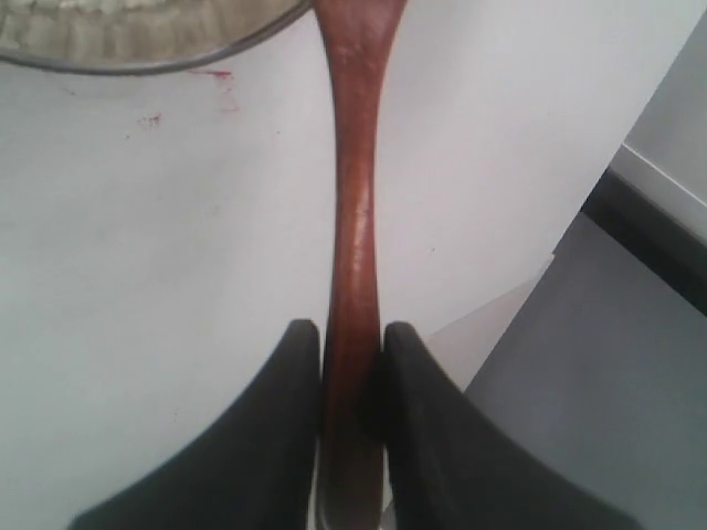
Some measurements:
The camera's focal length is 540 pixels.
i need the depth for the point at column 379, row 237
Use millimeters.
Around 392 millimetres.
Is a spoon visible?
Yes
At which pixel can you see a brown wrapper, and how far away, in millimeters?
I don't see a brown wrapper.
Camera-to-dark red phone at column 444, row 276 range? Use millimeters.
I can't see the dark red phone here.
